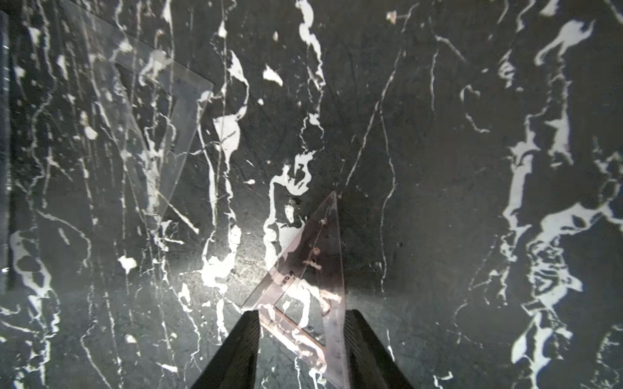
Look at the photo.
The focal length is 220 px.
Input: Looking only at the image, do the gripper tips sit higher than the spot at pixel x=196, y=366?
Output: Yes.
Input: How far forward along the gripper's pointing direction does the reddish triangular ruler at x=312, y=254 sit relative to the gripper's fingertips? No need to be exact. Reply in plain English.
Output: The along-axis distance from the fingertips to the reddish triangular ruler at x=312, y=254 works out to 4 cm.
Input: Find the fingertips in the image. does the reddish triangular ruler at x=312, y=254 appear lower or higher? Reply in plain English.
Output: In the image, the reddish triangular ruler at x=312, y=254 appears higher than the fingertips.
